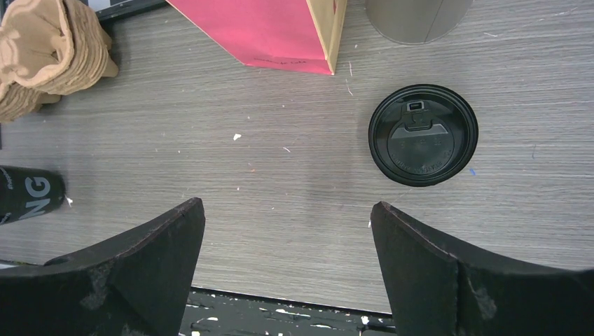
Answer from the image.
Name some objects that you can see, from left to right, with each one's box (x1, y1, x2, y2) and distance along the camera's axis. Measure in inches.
black cup: [0, 166, 65, 225]; 15.1 in
pink cardboard box: [167, 0, 347, 74]; 9.6 in
black plastic cup lid: [368, 85, 478, 187]; 11.1 in

